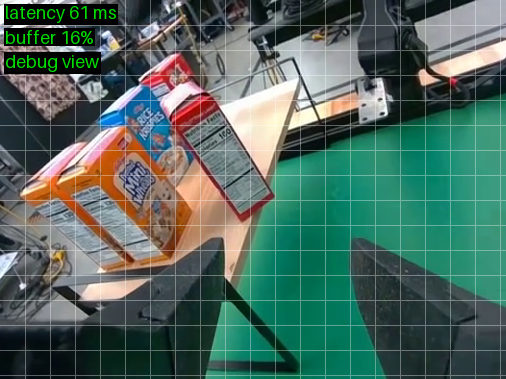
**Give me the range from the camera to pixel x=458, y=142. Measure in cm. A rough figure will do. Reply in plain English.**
Estimated at 49 cm.

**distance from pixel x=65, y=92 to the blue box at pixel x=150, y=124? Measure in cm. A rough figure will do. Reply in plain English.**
Estimated: 541 cm.

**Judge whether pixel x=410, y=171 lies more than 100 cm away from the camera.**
No.

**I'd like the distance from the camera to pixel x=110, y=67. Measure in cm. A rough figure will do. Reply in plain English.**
Looks like 371 cm.

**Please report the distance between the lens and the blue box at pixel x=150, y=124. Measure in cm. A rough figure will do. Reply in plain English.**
The camera is 44 cm from the blue box at pixel x=150, y=124.

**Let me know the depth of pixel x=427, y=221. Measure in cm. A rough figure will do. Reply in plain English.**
Pixel x=427, y=221 sits about 41 cm away.

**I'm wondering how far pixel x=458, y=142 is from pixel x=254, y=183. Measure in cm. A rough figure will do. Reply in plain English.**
Best guess: 35 cm.

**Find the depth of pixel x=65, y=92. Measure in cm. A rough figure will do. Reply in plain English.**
500 cm, roughly.

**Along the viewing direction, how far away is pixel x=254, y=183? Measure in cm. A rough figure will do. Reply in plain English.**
31 cm.

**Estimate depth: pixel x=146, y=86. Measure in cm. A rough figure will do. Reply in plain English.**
It's roughly 45 cm from the lens.

